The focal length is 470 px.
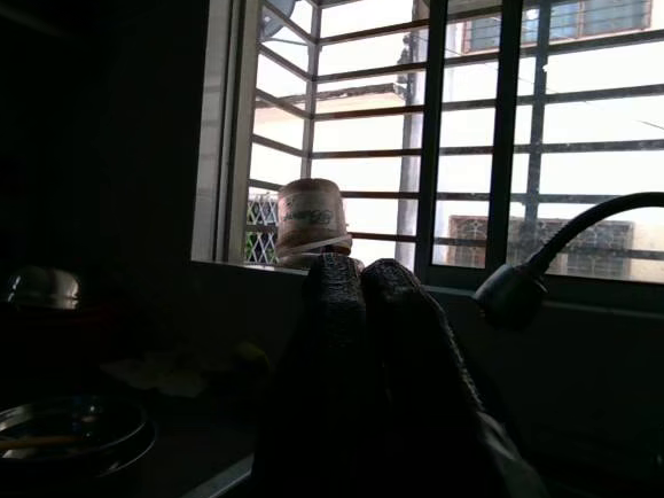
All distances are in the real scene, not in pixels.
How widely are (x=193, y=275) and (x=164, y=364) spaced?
0.534ft

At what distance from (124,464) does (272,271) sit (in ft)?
1.245

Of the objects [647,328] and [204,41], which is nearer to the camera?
[647,328]

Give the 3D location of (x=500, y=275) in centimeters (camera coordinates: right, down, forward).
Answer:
(13.8, 2.2, 38.7)

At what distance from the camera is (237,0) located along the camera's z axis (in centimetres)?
95.7

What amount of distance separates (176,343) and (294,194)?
371mm

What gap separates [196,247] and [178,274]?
6.1 cm

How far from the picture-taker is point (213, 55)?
0.892 meters

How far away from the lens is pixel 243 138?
3.204 feet

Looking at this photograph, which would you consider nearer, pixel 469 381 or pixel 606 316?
pixel 469 381

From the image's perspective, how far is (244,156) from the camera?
978 millimetres

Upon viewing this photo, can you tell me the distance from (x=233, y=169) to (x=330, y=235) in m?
0.247

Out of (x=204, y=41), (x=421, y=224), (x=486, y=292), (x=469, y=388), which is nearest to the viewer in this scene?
(x=469, y=388)

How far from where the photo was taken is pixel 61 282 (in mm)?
797

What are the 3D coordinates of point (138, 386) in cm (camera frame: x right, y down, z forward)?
(-30.9, 21.7, 73.9)

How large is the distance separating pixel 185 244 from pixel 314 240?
246mm

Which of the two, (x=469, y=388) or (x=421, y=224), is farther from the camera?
(x=421, y=224)

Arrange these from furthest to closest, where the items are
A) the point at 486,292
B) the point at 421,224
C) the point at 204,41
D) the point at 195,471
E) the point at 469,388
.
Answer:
1. the point at 204,41
2. the point at 421,224
3. the point at 195,471
4. the point at 486,292
5. the point at 469,388

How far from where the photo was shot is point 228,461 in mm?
521

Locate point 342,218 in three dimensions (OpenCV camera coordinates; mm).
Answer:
(20, -63, 963)

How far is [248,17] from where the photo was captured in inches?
39.06

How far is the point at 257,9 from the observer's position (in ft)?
3.312

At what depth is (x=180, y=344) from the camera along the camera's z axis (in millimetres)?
856
